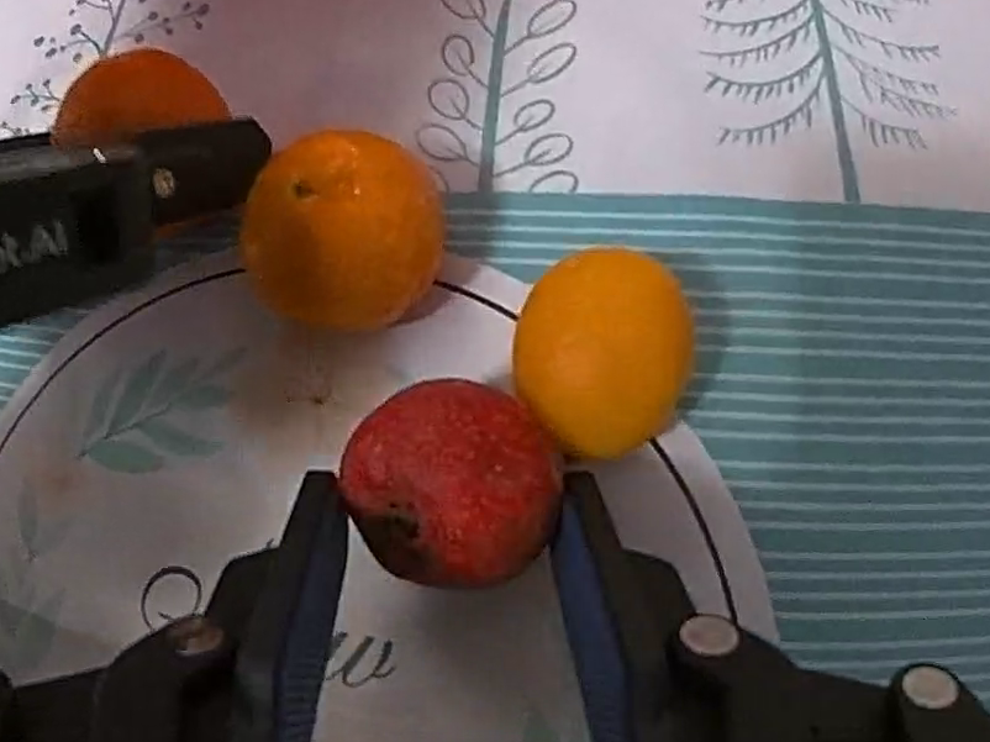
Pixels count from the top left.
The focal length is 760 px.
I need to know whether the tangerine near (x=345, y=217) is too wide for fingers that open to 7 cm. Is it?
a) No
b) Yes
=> a
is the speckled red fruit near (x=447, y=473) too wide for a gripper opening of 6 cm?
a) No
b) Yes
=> a
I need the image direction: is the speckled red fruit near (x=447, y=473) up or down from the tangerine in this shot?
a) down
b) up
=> a
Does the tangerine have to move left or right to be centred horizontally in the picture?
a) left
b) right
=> b
